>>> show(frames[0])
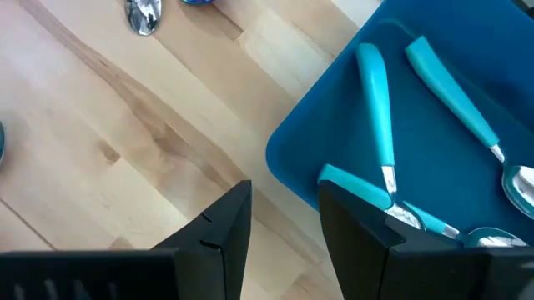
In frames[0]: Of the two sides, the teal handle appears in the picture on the right.
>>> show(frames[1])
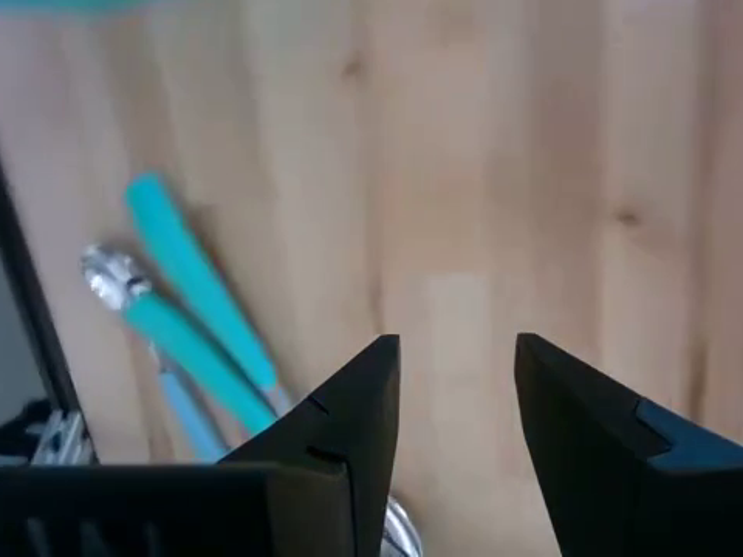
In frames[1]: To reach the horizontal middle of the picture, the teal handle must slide right.
